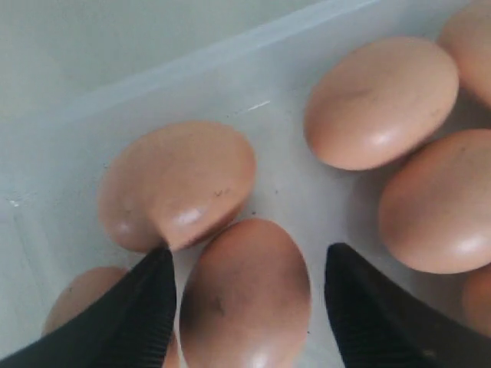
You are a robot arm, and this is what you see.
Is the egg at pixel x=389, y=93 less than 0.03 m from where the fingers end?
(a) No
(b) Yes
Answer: (a)
